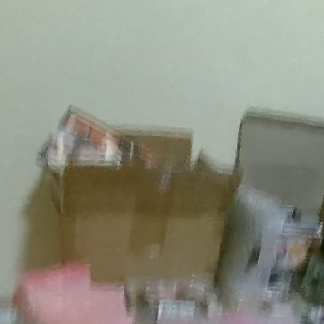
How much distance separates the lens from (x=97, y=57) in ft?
2.001

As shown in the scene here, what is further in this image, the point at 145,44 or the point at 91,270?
the point at 145,44

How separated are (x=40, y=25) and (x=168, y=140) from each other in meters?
0.262

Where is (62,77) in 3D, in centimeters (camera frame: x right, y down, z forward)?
(-14.6, -13.3, 61.1)

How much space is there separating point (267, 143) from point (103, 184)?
294 millimetres

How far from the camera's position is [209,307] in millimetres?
379

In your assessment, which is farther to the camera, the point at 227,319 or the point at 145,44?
the point at 145,44

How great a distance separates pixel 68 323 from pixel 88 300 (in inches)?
1.53

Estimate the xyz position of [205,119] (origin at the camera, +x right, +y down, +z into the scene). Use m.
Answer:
(0.067, -0.066, 0.635)

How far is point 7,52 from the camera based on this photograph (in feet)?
1.962

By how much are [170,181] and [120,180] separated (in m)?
0.057

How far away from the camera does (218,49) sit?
619mm

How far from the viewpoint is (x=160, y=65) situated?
2.028 ft

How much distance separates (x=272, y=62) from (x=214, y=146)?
166mm

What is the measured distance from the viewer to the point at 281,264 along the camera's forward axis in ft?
1.744

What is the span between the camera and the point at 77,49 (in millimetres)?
605

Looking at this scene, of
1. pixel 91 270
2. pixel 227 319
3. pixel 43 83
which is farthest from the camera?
pixel 43 83

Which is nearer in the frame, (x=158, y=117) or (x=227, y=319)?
(x=227, y=319)

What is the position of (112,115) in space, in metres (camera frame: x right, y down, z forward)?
(-0.073, -0.071, 0.626)

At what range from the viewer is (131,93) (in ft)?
2.039

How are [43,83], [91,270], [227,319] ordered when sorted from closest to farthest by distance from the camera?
[227,319] < [91,270] < [43,83]

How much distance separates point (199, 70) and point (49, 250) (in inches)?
14.81

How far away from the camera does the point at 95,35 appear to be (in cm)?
60.4
